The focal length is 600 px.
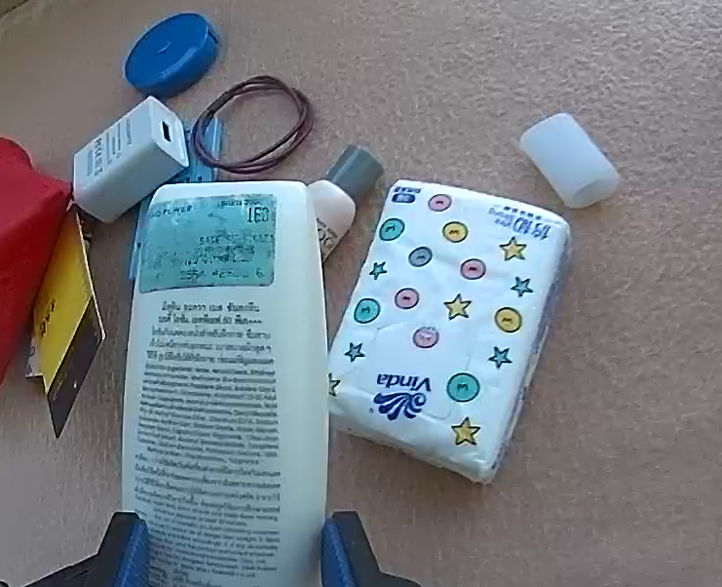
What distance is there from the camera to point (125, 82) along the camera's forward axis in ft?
0.96

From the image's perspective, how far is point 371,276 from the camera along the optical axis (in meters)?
0.17

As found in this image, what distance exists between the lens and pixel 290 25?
26.1 centimetres

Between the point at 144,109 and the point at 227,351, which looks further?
the point at 144,109

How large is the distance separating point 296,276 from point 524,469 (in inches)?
3.58

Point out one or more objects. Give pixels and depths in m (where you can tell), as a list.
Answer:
- star-printed tissue pack (454,323): 0.156 m
- clear cap (571,162)

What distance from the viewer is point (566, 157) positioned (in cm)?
18.2

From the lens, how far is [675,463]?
148mm

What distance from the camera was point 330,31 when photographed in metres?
0.25

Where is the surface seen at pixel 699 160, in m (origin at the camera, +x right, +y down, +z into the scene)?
(0.115, -0.047, 0.177)

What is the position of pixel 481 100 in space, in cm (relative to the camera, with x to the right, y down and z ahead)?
(4.6, -7.1, 21.2)

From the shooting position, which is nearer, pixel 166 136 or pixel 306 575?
pixel 306 575

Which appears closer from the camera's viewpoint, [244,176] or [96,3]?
[244,176]

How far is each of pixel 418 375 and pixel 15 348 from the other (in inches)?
7.09

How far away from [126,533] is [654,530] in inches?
5.34

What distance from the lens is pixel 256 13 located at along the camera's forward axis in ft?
0.90

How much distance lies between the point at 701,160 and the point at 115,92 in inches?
10.87

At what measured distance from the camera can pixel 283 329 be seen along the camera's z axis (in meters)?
0.12
